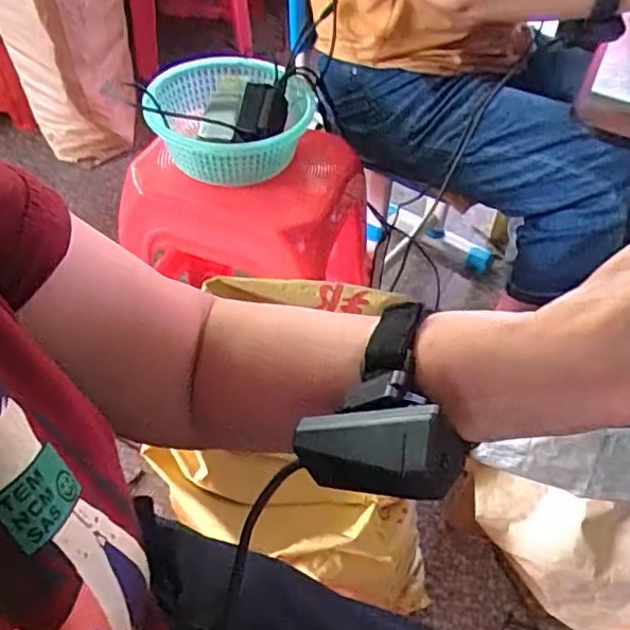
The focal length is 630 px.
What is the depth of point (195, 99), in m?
0.903
